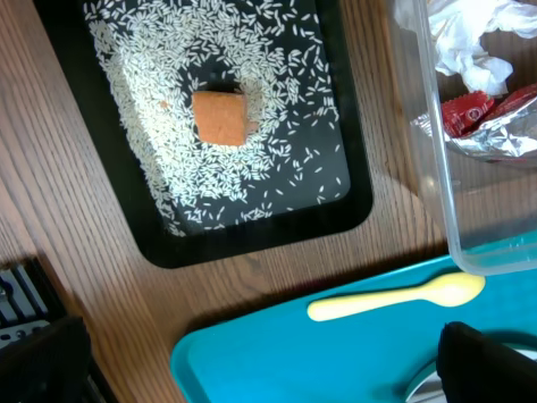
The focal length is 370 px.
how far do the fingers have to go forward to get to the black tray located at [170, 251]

19.5 cm or so.

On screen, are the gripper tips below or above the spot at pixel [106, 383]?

In the 2D image, the gripper tips are above the spot at pixel [106, 383].

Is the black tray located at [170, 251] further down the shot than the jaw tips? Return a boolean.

False.

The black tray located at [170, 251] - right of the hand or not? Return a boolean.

false

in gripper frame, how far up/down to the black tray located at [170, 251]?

Shift 10.2 cm down.

